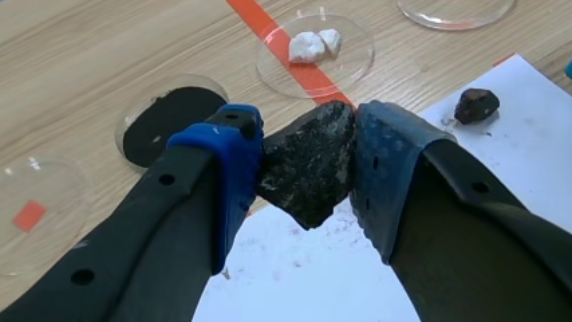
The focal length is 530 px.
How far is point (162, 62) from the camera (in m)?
0.447
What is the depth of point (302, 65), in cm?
40.9
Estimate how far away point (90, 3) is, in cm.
52.6
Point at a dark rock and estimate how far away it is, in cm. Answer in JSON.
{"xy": [306, 167], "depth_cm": 13.4}
